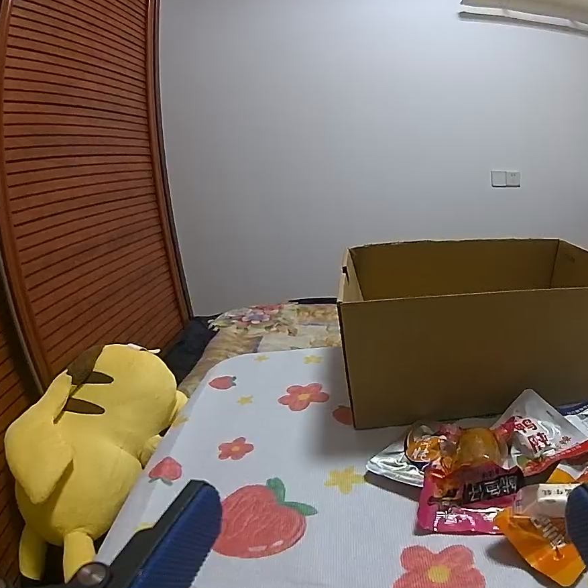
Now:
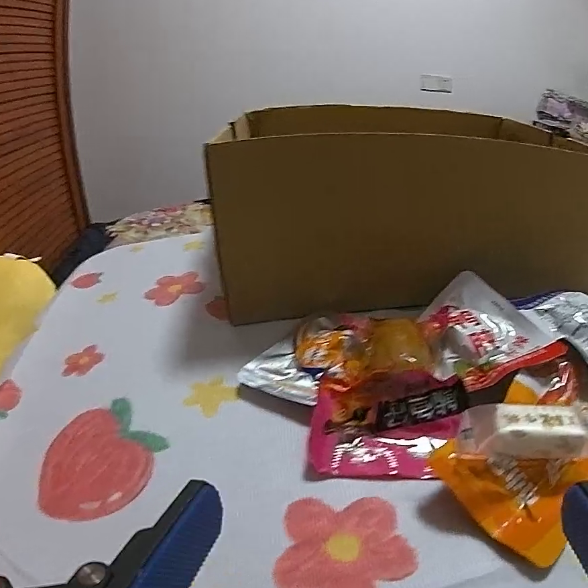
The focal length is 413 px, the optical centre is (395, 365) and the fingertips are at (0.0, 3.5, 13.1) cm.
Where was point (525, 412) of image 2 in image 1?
[556, 488]
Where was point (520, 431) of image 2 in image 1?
[551, 500]
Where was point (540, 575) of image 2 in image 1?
out of view
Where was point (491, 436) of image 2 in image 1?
[533, 502]
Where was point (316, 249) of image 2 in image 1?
[418, 377]
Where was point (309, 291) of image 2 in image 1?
[413, 406]
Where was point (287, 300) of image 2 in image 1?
[398, 412]
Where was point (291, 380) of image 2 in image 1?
[404, 470]
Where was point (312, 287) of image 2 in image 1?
[415, 402]
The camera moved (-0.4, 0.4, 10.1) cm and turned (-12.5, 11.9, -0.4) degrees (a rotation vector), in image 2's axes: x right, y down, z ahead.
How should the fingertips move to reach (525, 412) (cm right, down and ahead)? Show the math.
In image 1: (556, 488)
Lens distortion: too large to triangulate
Estimated depth ≈ 16.3 cm
Right of the camera ≈ 5.4 cm
Down from the camera ≈ 1.9 cm
Offset = (right, down, depth) − fingertips = (5.4, 1.9, 16.3) − (0.0, 3.5, 13.1) = (5.4, -1.6, 3.2) cm
If I closed now, would that point be between the fingertips? no
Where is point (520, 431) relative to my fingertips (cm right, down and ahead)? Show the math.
In image 1: (551, 500)
Lens distortion: too large to triangulate
Estimated depth ≈ 15.4 cm
Right of the camera ≈ 4.9 cm
Down from the camera ≈ 2.6 cm
Offset = (right, down, depth) − fingertips = (4.9, 2.6, 15.4) − (0.0, 3.5, 13.1) = (4.9, -0.9, 2.3) cm
If I closed now, would that point be between the fingertips? no
